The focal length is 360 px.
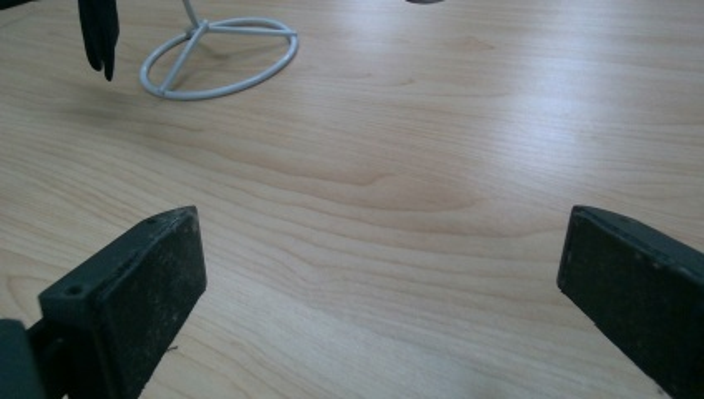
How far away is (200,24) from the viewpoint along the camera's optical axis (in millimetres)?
295

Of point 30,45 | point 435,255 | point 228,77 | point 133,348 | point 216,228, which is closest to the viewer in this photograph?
point 133,348

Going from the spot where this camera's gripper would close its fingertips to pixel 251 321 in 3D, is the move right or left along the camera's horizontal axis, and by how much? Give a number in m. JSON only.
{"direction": "left", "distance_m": 0.051}

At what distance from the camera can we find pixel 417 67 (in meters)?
0.271

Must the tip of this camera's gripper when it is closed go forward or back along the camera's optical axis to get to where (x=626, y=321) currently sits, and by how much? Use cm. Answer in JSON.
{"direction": "back", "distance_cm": 3.9}

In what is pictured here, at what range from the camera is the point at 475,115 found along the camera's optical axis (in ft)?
0.742

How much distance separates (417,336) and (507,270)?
50mm

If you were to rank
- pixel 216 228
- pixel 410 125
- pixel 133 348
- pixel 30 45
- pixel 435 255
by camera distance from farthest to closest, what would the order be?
pixel 30 45 → pixel 410 125 → pixel 216 228 → pixel 435 255 → pixel 133 348

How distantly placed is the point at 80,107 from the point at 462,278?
312mm

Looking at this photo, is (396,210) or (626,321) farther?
(396,210)

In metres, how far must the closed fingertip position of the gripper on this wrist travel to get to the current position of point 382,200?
0.077

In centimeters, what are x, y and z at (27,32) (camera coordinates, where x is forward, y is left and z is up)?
(41.0, 36.9, 19.2)

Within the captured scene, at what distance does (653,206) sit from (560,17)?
208 mm

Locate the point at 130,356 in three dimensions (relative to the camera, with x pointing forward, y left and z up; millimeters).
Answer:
(62, 38, -27)

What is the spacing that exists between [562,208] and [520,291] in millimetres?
53

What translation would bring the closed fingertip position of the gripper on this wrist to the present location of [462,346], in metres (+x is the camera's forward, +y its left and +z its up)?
(0.024, -0.034, -0.047)

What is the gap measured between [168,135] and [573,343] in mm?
257

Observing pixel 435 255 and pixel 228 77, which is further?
pixel 228 77

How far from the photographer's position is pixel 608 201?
0.173 meters

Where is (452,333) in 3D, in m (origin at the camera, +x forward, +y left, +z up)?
(0.140, -0.040, -0.052)

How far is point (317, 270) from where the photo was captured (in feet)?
0.540

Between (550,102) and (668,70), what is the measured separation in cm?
8.7

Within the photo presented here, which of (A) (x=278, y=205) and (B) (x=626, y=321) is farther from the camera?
(A) (x=278, y=205)

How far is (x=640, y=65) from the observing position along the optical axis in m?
0.244

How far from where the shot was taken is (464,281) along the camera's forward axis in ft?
0.504

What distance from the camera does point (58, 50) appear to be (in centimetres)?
36.5

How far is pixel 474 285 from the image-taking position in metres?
0.152
